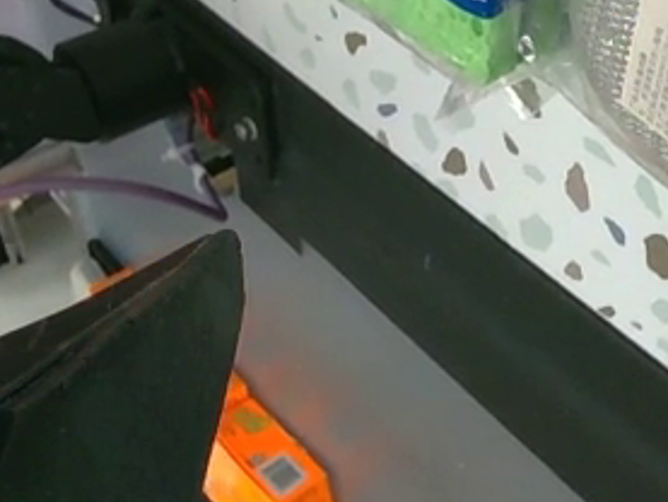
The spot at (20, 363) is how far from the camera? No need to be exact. I'd say 0.10 m.
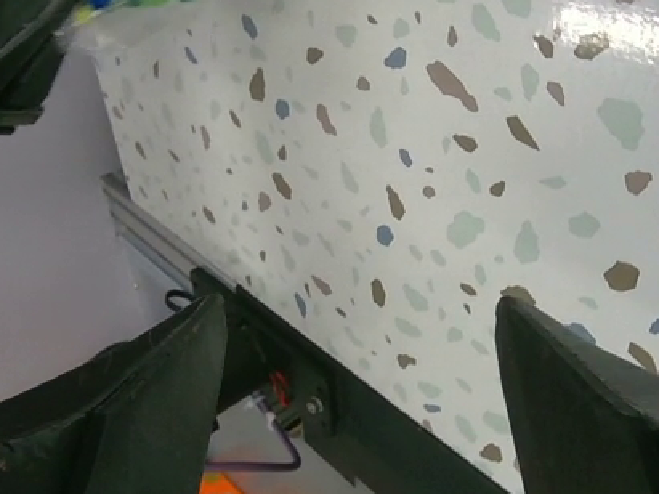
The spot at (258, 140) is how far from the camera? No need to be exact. I'd say 0.42 m.
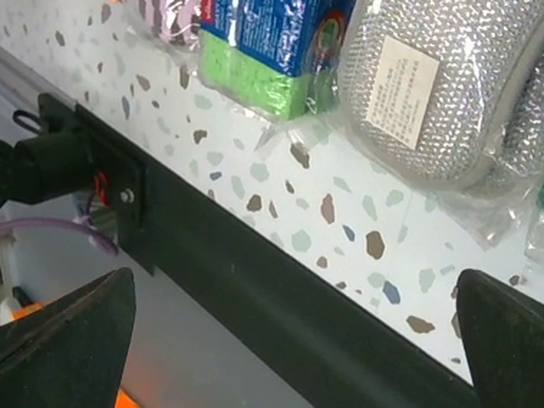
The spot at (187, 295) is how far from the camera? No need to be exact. I'd say 0.53 m.
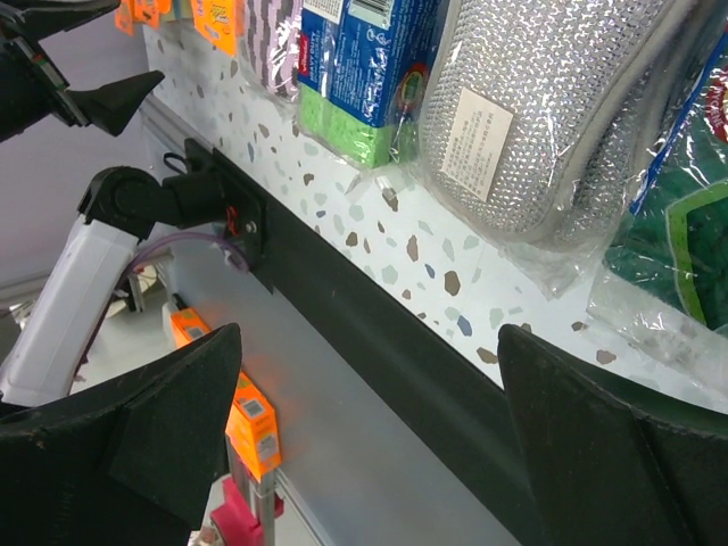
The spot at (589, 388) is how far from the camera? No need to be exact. I'd say 0.09 m.
